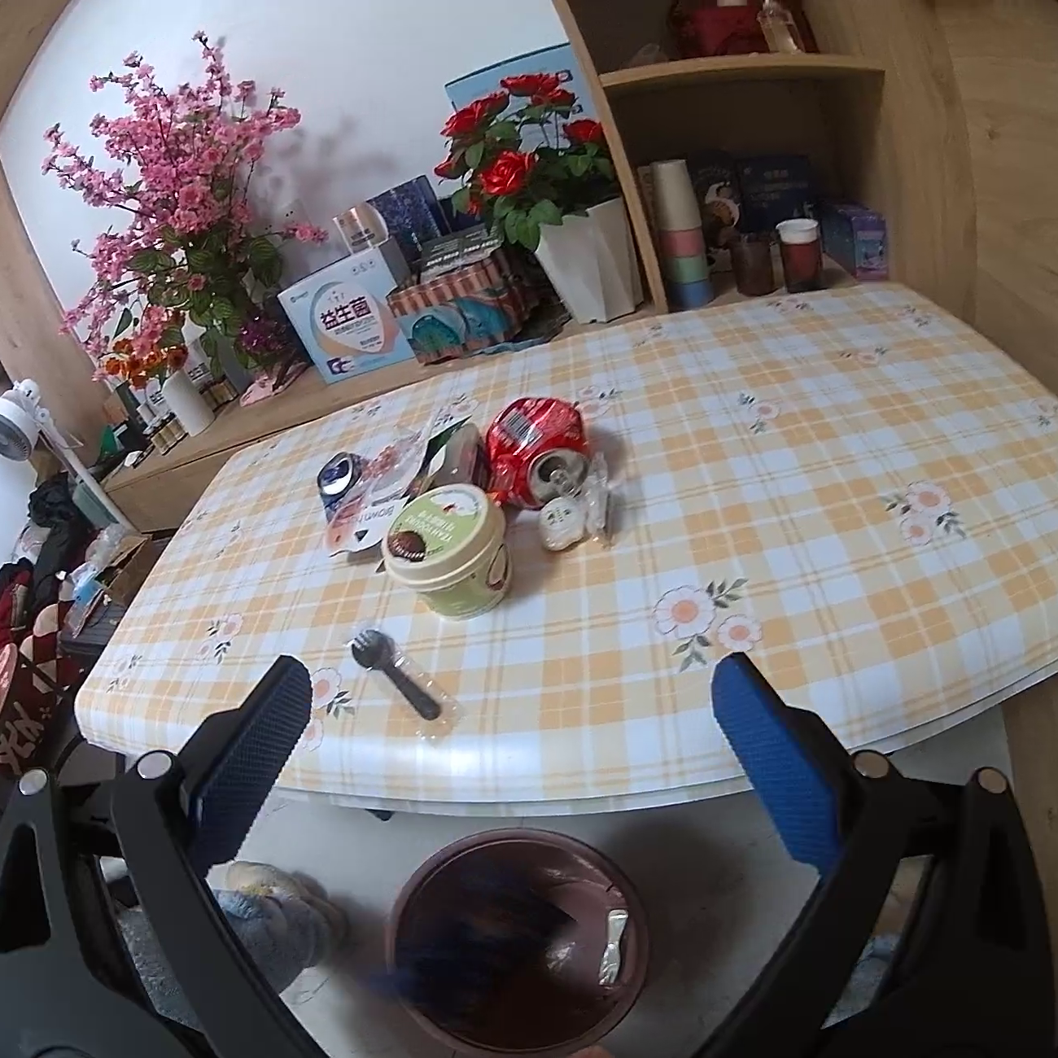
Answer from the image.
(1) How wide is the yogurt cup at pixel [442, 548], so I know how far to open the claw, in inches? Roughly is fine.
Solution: My estimate is 4 inches.
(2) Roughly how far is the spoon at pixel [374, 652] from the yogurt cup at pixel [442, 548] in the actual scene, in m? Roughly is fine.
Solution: ~0.11 meters
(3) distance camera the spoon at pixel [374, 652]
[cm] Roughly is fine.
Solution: It's roughly 36 centimeters from the lens.
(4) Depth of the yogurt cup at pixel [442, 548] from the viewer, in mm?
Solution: The camera is 317 millimeters from the yogurt cup at pixel [442, 548].
